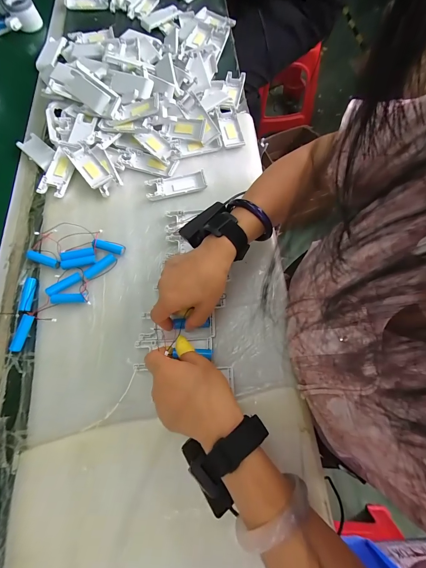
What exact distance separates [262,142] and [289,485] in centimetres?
110.4

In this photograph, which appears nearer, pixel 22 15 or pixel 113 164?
pixel 113 164

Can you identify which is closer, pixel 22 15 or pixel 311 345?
pixel 311 345

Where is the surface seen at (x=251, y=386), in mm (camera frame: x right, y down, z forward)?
(52, 131, 360)

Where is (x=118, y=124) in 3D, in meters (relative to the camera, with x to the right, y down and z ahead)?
(-0.171, -0.296, 0.472)

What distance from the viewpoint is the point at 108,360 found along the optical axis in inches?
14.96

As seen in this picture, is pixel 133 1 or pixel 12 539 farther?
pixel 133 1

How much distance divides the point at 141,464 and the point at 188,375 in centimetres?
14.7

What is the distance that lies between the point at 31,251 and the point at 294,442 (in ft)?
1.512

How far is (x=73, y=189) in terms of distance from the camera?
45.7 cm

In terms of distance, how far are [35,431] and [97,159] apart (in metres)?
0.417

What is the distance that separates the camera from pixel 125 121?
1.526 ft

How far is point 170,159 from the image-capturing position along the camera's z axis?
0.466 metres

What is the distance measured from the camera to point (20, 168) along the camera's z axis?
0.490 metres

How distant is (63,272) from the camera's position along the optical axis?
42.4 cm

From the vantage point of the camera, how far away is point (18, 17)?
592 mm

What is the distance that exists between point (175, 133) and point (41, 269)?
0.329 meters

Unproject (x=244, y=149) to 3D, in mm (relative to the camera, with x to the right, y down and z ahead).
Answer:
(60, -251, 469)

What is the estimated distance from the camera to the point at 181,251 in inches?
16.72

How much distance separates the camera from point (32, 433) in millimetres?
362

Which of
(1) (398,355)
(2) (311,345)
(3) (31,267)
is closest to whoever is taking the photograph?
(1) (398,355)

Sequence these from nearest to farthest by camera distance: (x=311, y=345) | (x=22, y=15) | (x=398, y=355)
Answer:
(x=398, y=355) → (x=311, y=345) → (x=22, y=15)

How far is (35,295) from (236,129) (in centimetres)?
44.8
